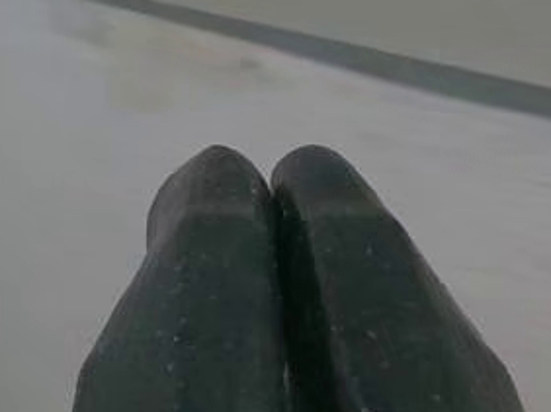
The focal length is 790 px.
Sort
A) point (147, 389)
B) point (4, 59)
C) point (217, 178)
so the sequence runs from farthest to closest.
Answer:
point (4, 59), point (217, 178), point (147, 389)

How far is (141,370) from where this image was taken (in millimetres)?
61

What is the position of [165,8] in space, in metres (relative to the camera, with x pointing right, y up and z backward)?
(-0.049, 0.086, -0.339)

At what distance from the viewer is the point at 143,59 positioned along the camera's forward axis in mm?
356

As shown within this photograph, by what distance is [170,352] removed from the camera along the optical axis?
62 mm

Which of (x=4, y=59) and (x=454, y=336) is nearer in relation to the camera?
(x=454, y=336)

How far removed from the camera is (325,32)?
306 millimetres

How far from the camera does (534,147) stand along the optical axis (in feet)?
0.941

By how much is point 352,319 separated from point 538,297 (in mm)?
261

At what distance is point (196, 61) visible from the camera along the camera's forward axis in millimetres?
343

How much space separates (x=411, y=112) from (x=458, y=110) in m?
0.018

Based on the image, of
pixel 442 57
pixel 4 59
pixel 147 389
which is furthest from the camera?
pixel 4 59

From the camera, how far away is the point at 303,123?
32.9 cm

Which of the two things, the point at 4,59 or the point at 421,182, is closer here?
the point at 421,182

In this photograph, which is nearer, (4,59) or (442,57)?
(442,57)

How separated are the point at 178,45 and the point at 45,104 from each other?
9.5 centimetres

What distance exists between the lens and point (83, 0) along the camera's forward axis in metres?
0.360

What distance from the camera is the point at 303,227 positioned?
0.252 feet

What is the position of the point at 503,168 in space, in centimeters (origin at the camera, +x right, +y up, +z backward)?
(8.0, 1.4, -29.5)

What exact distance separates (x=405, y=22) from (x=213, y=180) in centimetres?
22.1

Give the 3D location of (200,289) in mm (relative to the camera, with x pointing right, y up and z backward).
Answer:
(-6, -7, -67)

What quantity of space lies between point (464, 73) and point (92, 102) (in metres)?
0.182

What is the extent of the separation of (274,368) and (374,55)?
25.1cm
